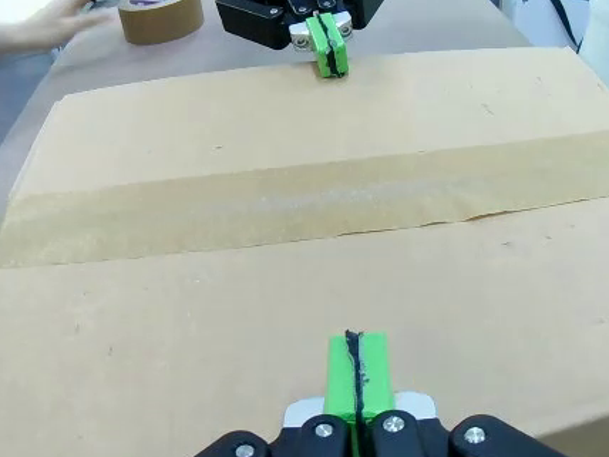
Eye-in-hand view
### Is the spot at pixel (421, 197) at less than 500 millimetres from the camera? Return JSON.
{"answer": true}

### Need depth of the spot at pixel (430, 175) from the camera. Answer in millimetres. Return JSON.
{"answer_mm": 232}

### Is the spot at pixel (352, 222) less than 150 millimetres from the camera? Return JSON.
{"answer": false}

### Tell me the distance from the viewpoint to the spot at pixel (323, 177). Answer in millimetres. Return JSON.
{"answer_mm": 237}

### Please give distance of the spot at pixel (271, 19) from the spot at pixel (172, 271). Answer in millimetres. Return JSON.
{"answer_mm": 187}

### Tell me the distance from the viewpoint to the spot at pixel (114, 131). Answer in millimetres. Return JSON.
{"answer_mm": 279}

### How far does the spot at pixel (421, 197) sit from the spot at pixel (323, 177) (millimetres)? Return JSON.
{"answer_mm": 46}

